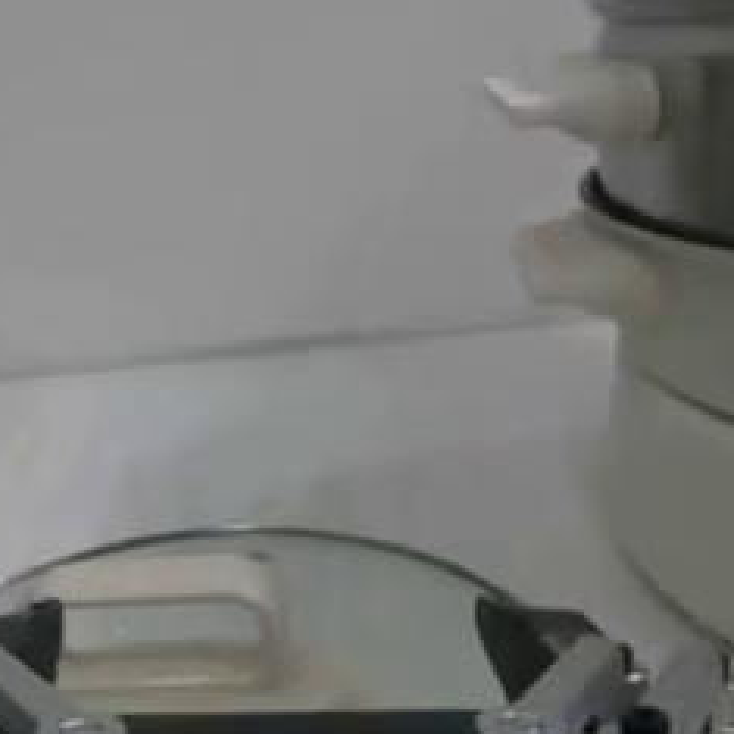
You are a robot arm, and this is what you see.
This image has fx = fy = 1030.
- Ignore everything else; how wide is the white handle at pixel x=579, y=270?
- 2.7 cm
- Find the distance between the white handle at pixel x=579, y=270 and the camera.
- 35.1 cm
